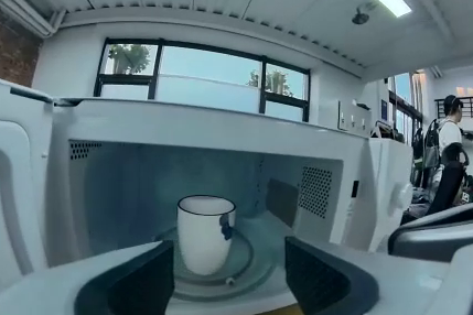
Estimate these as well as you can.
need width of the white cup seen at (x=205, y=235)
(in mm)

It measures about 72 millimetres.

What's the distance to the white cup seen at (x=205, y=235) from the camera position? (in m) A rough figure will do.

It's about 0.18 metres away.

